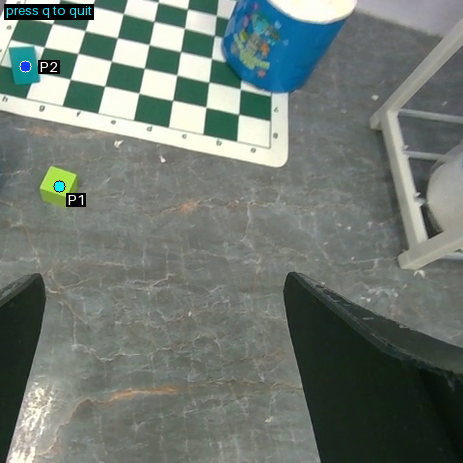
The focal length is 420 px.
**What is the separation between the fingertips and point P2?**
approx. 0.363 meters

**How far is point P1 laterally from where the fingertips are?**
left 0.094 meters

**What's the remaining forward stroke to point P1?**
approx. 0.184 meters

